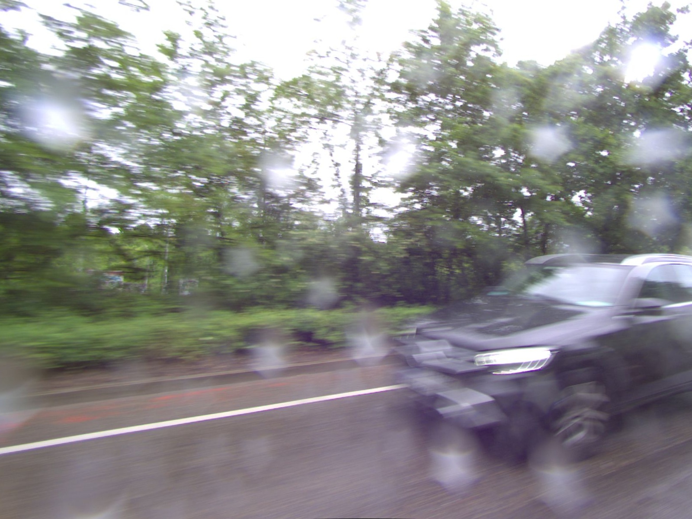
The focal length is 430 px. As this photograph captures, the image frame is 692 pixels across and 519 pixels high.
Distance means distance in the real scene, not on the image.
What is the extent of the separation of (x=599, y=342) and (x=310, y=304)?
4730 millimetres

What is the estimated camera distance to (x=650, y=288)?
4.94 meters

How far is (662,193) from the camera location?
9.02 metres

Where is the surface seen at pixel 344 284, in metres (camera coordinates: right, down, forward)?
(-0.02, 0.46, 8.20)

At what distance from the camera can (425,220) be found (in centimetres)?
929

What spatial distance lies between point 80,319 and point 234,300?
217 centimetres

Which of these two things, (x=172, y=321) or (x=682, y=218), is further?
(x=682, y=218)

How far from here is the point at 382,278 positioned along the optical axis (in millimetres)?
8494

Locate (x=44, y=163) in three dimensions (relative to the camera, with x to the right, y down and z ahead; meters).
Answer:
(-4.42, -1.35, 6.48)

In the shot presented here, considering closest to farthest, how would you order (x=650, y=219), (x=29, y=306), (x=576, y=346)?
(x=576, y=346)
(x=29, y=306)
(x=650, y=219)

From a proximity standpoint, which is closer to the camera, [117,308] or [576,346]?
[576,346]

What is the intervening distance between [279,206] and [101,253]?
4365 mm

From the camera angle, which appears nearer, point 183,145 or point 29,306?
point 29,306

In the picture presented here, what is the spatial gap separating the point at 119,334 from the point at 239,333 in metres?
1.47

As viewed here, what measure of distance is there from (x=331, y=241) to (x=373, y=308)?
2210 millimetres

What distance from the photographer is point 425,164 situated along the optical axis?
823cm

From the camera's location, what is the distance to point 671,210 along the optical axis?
9.80m

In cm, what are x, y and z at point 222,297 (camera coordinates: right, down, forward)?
(-205, 60, 715)

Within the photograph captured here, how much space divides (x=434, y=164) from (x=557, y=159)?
3.39m

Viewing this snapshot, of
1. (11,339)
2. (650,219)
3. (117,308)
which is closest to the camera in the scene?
(11,339)

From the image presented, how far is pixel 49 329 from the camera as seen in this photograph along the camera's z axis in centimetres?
514

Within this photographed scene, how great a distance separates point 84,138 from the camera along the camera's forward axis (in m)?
6.59

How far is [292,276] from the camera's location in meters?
7.58
